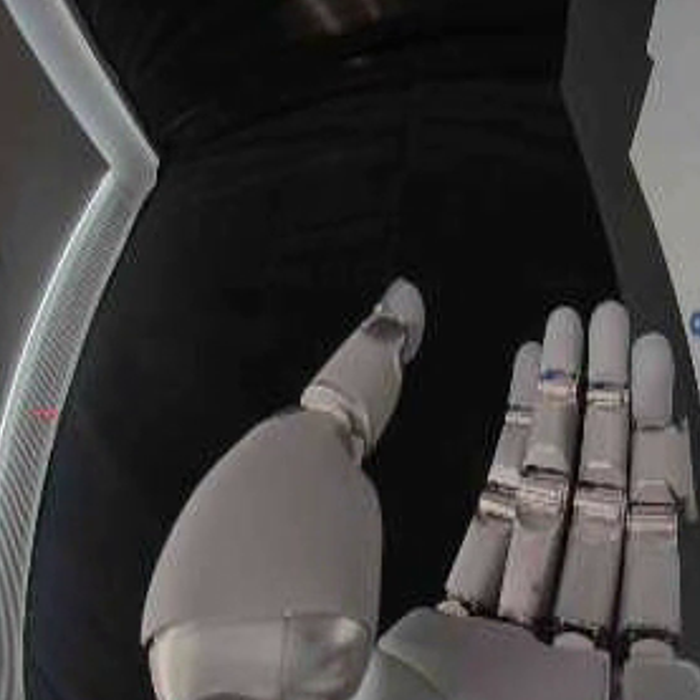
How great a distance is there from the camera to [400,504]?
62.8 cm

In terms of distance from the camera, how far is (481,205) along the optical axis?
0.791 m

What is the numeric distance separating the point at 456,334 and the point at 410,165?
17.63 inches

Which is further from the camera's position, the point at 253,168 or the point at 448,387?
the point at 253,168

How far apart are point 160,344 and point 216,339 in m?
0.262

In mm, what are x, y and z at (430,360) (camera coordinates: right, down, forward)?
(168, 15, 704)

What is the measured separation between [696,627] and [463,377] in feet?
1.794

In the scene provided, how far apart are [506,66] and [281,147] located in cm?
77.3

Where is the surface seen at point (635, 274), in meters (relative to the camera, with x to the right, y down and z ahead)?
(0.313, -0.082, 0.296)

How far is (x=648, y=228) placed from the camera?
0.255 meters

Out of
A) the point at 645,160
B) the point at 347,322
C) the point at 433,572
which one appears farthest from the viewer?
the point at 347,322

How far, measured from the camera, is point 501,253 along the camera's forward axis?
2.388 ft

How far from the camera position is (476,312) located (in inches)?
27.71

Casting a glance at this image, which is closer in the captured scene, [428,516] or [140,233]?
[428,516]

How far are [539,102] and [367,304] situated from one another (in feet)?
2.417

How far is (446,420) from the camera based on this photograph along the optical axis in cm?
65.1

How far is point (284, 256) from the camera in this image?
0.966m

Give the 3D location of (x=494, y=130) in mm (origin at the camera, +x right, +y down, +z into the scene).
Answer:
(382, -519, 862)

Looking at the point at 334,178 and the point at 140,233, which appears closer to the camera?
the point at 334,178

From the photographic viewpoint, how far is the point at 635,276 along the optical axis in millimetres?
296

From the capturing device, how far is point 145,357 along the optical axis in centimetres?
107.7

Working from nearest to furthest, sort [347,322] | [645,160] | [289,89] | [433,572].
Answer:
[645,160], [433,572], [347,322], [289,89]

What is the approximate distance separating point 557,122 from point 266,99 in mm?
1026
